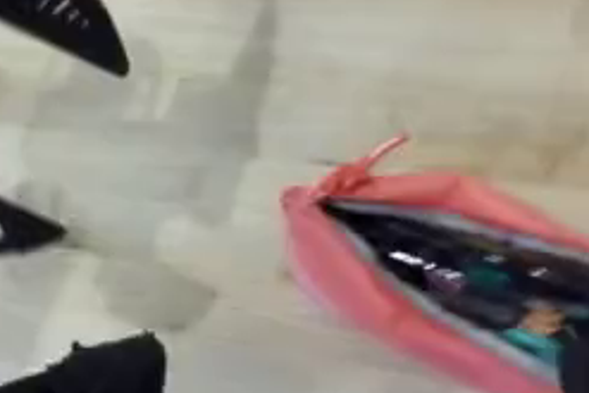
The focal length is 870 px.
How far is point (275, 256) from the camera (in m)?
0.603
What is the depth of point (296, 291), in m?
0.591
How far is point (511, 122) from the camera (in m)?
0.580
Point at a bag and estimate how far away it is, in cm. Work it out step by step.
Location: (432, 260)
Edge pixels: (416, 356), (503, 197)
Span in the image = √((503 - 416)² + (356 - 197)²) = 181 px
True span ≈ 10.2 cm
Distance from the camera = focal length × true span / span in the image = 870 × 10.2 / 181 = 49.0 cm
